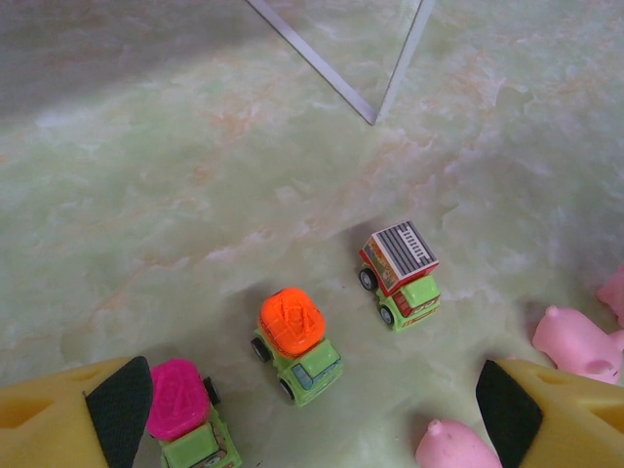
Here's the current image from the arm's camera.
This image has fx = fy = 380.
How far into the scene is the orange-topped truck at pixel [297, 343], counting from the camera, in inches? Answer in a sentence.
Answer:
The orange-topped truck at pixel [297, 343] appears at a camera distance of 6.7 inches.
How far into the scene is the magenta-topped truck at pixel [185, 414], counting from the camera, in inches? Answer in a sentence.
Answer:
The magenta-topped truck at pixel [185, 414] appears at a camera distance of 5.9 inches.
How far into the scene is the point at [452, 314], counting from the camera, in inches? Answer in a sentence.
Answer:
The point at [452, 314] appears at a camera distance of 8.9 inches.
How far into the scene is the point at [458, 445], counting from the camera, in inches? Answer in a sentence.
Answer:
The point at [458, 445] appears at a camera distance of 6.6 inches.
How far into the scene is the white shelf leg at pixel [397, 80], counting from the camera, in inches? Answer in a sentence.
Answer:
The white shelf leg at pixel [397, 80] appears at a camera distance of 10.1 inches.
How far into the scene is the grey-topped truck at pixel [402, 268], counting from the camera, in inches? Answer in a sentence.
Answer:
The grey-topped truck at pixel [402, 268] appears at a camera distance of 7.6 inches.
